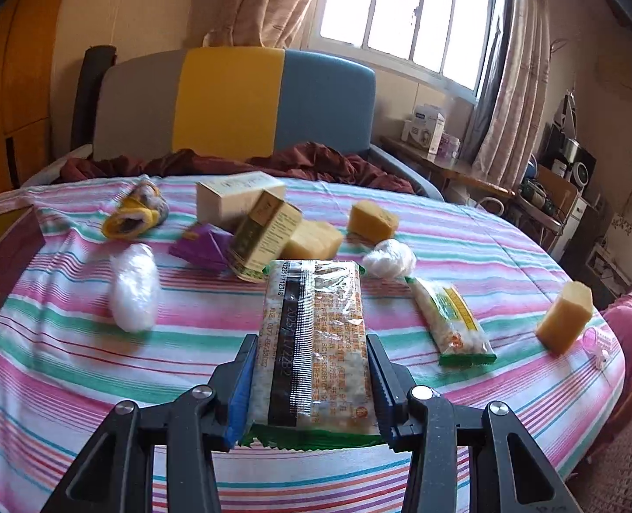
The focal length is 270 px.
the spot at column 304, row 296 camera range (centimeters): 12.0
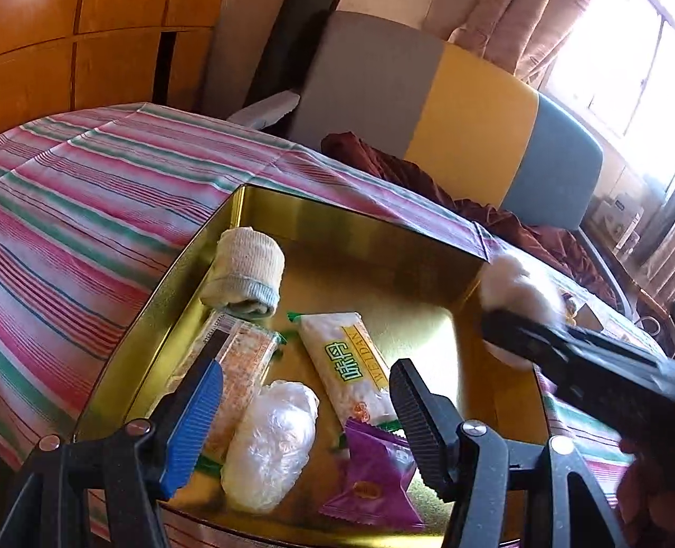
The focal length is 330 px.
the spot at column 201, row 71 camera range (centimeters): 104.1
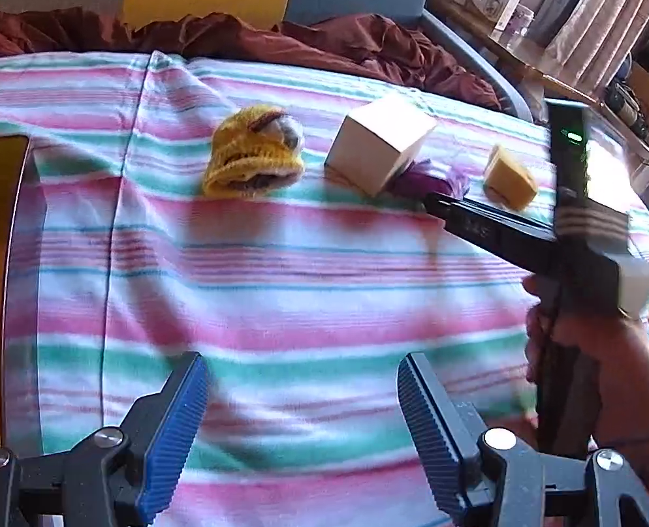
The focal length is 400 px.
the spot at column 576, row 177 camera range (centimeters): 17.7
